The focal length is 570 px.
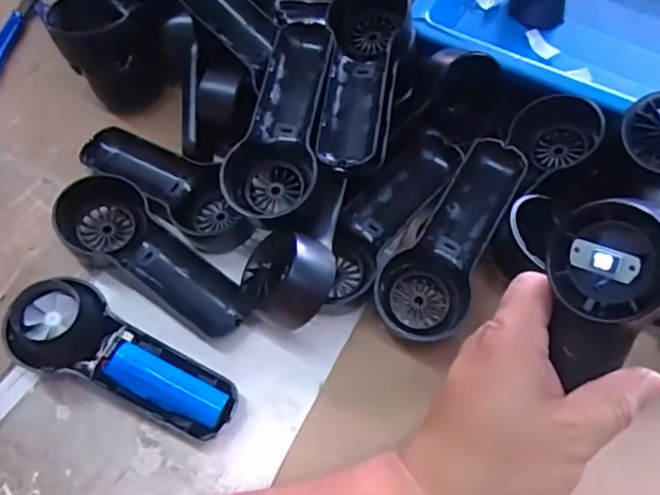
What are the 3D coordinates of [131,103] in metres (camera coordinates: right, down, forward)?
(-0.166, -0.120, 0.476)

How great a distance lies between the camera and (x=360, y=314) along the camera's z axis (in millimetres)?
392

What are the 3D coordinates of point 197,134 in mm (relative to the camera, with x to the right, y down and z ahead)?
(-98, -83, 418)

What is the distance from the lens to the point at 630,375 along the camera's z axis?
276 millimetres

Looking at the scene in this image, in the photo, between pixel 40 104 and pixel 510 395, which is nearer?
pixel 510 395

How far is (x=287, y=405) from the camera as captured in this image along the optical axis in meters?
0.36

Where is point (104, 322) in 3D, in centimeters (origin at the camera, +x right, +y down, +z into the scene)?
(-14.2, 4.7, 35.8)

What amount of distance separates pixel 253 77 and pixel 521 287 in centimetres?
23.8

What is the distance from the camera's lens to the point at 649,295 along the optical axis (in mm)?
255

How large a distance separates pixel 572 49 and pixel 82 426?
50.5 cm

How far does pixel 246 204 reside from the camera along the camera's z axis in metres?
0.39

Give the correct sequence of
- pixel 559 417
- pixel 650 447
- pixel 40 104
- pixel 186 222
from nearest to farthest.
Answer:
pixel 559 417, pixel 650 447, pixel 186 222, pixel 40 104

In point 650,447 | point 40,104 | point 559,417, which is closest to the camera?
point 559,417

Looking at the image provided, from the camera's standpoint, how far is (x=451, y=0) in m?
0.51

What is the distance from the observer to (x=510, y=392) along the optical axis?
264 millimetres

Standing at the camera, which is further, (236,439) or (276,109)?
(276,109)

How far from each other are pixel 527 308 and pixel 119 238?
0.932 ft

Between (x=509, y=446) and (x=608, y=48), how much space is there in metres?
0.42

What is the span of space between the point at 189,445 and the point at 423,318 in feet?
0.56

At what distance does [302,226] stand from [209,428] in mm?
140

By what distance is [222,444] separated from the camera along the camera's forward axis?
1.153ft

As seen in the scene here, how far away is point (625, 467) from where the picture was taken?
345 millimetres

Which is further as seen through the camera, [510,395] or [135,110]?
[135,110]
